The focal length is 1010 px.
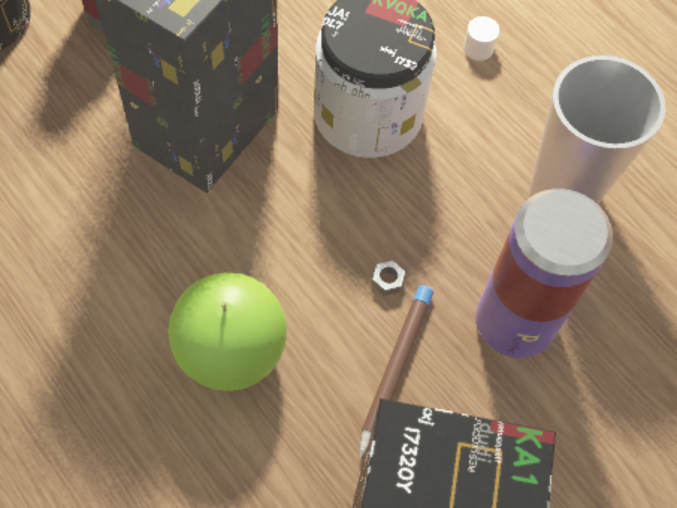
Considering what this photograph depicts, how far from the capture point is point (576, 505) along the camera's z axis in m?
0.619

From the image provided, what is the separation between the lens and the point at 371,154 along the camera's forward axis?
0.713 m

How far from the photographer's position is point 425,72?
2.168 ft

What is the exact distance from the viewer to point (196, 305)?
597 mm

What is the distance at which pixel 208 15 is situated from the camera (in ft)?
1.844

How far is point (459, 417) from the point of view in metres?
0.441

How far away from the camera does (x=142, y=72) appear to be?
2.017ft

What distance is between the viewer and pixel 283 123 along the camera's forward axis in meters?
0.733
